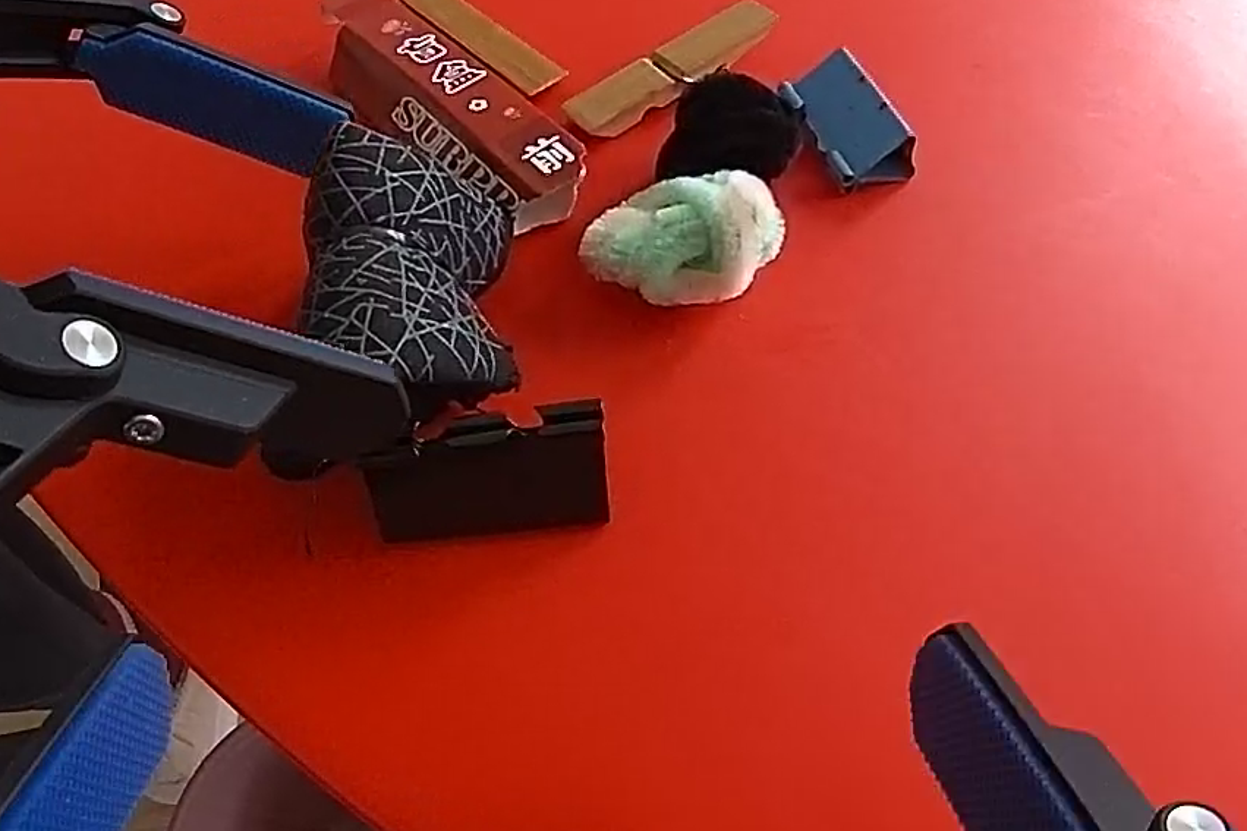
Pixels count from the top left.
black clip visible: Yes
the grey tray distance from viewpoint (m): Not in frame
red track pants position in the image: No red track pants visible
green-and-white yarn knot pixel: column 682, row 238
